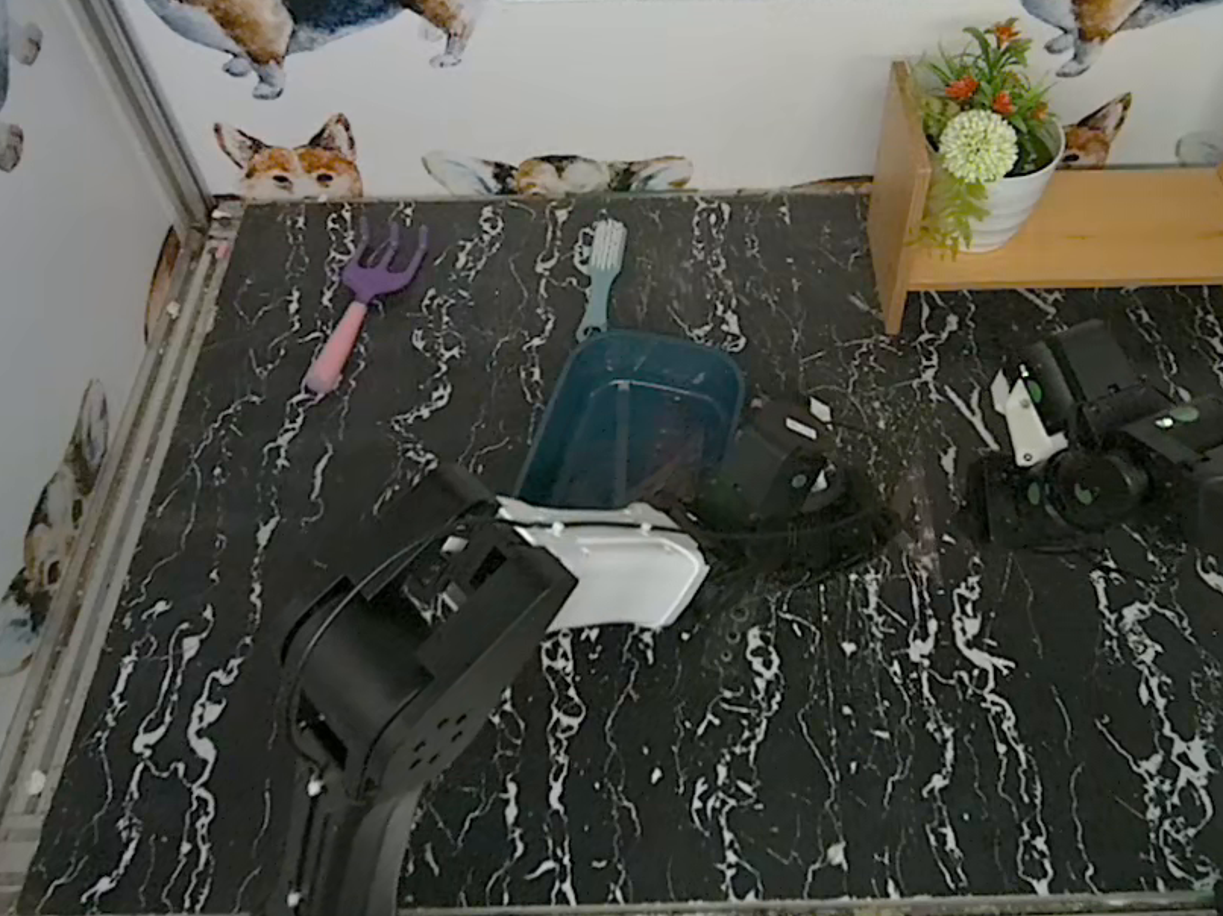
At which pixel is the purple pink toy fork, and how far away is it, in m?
(366, 278), 1.171 m
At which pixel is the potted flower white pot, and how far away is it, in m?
(993, 137), 0.958 m
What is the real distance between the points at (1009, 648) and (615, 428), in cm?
38.5
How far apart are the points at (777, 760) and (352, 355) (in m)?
0.55
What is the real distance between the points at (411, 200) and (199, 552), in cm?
44.3
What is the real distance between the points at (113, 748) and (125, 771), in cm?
2.3
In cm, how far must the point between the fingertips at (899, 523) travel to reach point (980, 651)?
11.9
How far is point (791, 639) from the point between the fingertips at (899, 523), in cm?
12.9
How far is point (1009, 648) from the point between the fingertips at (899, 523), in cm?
13.2
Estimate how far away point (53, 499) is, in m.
0.99
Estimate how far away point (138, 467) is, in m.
1.05
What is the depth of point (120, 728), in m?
0.88
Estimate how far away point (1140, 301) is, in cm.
115.1
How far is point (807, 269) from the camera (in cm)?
118.4
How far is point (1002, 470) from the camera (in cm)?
81.1
